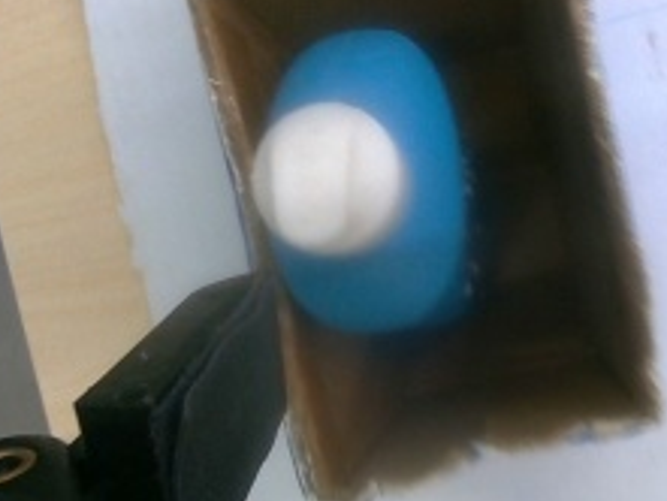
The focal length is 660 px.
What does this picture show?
A blue object with a round white part on top sits in an open box, with a black gripper part beside it and a pale wood-look surface at the left.
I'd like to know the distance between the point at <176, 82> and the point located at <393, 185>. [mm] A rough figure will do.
256 millimetres
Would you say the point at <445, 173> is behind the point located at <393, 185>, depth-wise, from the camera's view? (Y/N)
Y
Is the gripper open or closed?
It's not possible to tell for sure, because only one black part of it can be seen clearly.
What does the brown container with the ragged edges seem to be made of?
It seems to be made of cardboard.
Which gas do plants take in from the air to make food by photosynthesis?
Plants take in carbon dioxide.
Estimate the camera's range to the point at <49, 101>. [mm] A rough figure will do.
402 millimetres
